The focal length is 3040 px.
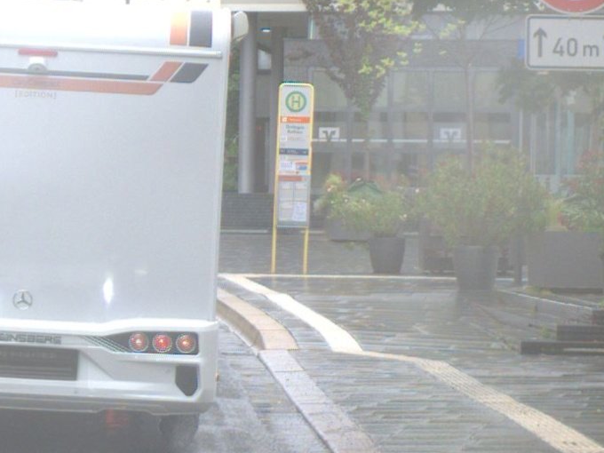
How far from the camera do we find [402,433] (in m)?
19.8

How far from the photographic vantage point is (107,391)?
17.0 m

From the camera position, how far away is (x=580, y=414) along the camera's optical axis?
2111 cm

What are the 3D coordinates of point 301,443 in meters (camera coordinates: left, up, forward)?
(0.00, -1.37, 19.35)

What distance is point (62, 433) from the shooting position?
19143mm

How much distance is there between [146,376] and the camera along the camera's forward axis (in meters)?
17.0

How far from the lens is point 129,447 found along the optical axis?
17278 mm

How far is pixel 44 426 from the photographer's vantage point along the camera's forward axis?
16970 mm

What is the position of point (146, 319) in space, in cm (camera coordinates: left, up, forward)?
(88, -52, 1710)

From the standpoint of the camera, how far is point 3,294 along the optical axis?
17.0 metres

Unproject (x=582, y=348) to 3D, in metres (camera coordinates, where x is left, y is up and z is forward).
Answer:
(-2.71, -1.18, 29.66)

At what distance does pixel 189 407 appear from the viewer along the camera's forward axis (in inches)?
671
